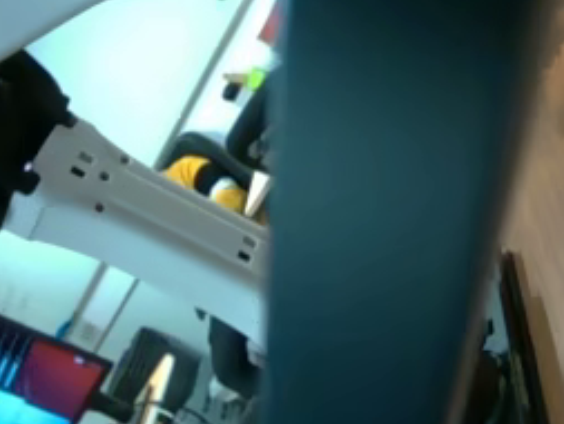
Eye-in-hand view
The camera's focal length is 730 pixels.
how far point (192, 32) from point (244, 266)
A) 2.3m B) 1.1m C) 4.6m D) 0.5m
A
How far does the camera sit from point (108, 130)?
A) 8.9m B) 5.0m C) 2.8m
C
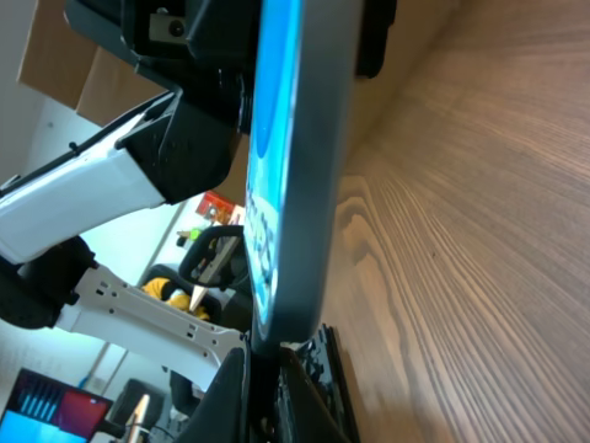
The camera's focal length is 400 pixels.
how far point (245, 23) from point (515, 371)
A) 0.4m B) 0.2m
A
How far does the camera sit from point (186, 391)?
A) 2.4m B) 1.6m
A
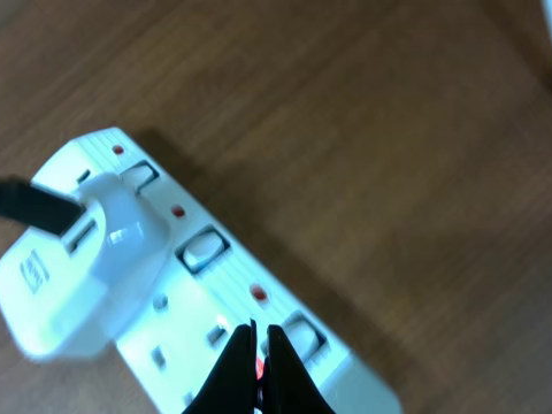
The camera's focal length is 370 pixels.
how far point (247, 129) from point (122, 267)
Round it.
0.1m.
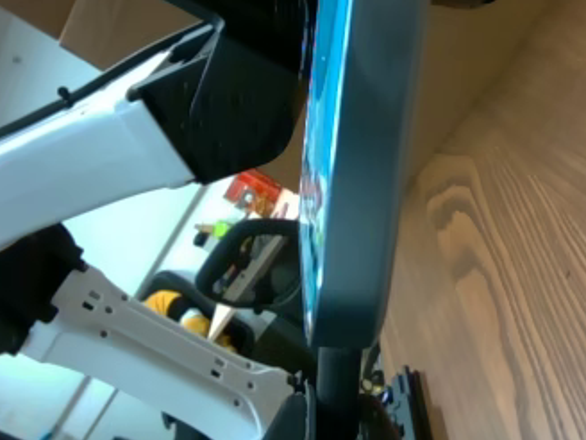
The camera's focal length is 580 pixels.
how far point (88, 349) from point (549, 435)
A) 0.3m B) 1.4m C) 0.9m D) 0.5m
A
